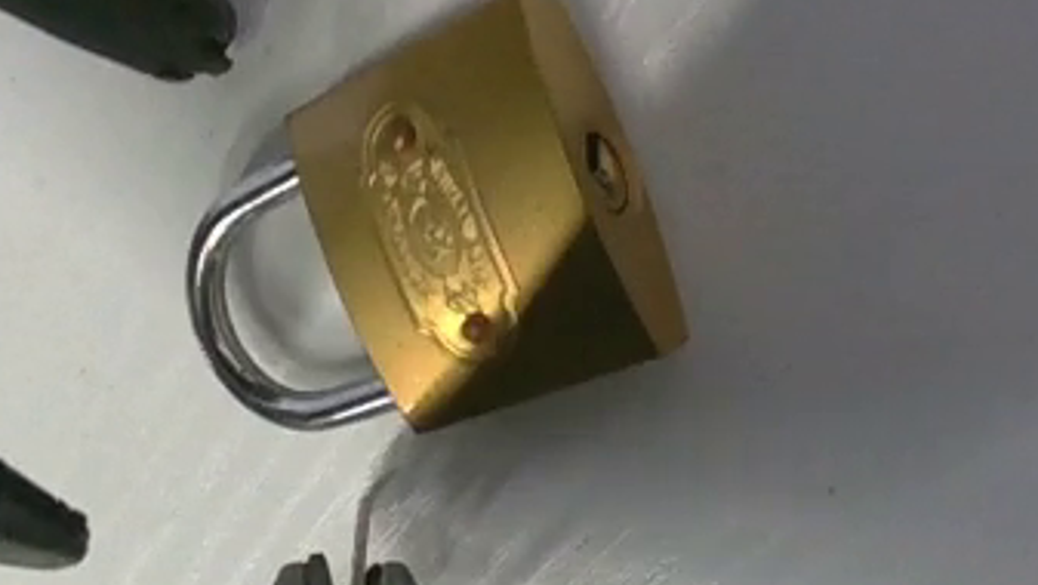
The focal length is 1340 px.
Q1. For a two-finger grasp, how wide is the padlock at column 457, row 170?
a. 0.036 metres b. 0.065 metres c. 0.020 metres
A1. a

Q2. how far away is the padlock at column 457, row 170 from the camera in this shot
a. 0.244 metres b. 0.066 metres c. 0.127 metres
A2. c

